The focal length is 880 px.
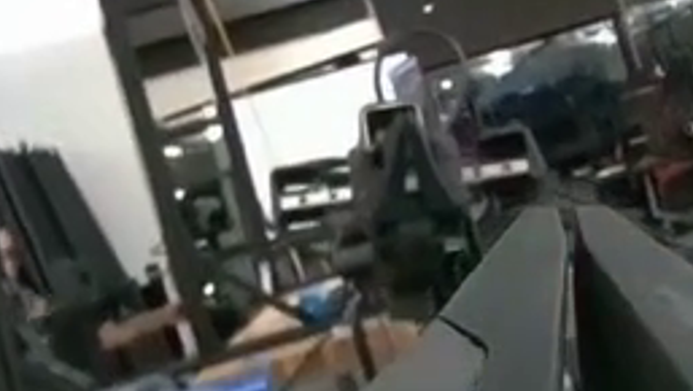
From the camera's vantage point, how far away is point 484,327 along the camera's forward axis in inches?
2.95

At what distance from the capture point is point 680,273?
0.271ft

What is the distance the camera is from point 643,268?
84 mm

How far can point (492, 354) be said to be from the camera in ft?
0.228
